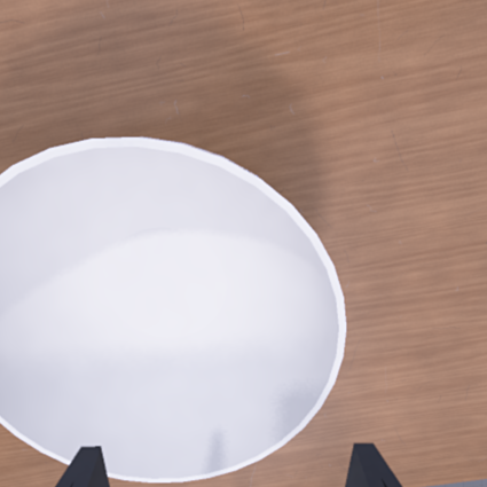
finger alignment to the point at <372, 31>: right: 66 millimetres; up: 94 millimetres
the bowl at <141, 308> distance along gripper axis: 149 millimetres
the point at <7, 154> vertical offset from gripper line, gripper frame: up: 42 millimetres
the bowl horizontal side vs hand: left
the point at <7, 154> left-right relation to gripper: left
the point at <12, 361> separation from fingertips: 166 millimetres
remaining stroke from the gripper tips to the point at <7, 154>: 155 millimetres
